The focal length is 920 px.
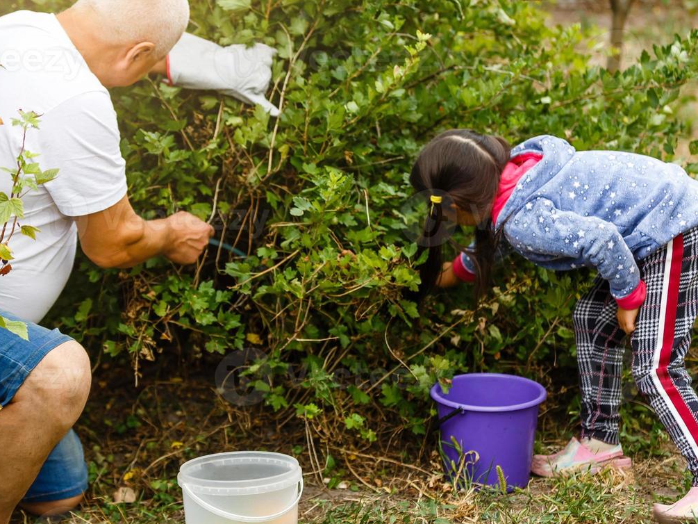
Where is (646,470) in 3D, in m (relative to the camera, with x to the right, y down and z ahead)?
(0.90, 0.63, 2.87)

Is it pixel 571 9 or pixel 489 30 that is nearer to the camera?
pixel 489 30

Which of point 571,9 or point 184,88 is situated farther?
point 571,9

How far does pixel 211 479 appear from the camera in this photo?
256 cm

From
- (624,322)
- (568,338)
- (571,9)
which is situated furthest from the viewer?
(571,9)

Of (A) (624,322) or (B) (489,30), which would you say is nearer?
(A) (624,322)

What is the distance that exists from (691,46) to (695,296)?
3.06ft

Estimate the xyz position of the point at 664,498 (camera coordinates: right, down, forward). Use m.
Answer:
(0.89, 0.67, 2.69)

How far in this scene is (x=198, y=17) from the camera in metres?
2.88

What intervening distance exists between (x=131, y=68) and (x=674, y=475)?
198cm

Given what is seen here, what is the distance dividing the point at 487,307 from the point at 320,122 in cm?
78

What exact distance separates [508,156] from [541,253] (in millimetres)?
290

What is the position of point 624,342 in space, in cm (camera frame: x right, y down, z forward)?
(85, 25, 291)

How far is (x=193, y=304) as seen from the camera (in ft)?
8.77

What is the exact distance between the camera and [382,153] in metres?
2.93

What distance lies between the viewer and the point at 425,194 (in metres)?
2.66

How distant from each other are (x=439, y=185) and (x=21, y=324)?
1.18 m

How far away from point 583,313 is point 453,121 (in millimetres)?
727

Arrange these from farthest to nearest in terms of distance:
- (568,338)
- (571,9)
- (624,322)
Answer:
(571,9) > (568,338) > (624,322)

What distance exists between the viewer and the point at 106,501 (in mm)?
2711

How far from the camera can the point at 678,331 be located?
262 cm

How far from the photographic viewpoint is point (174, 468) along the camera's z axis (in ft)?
9.62

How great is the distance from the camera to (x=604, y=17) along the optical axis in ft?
31.9
